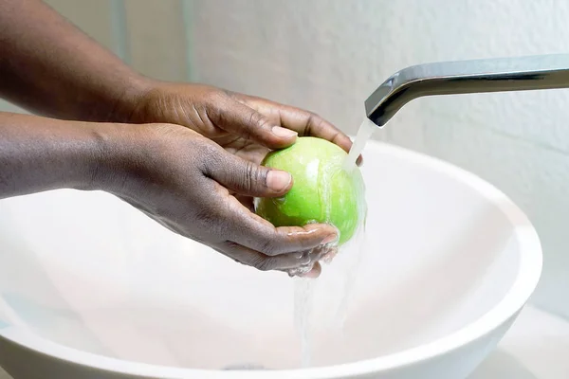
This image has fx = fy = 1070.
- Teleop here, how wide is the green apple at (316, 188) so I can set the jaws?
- Around 7.6 centimetres.
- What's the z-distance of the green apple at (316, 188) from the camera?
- Around 70.1 centimetres.
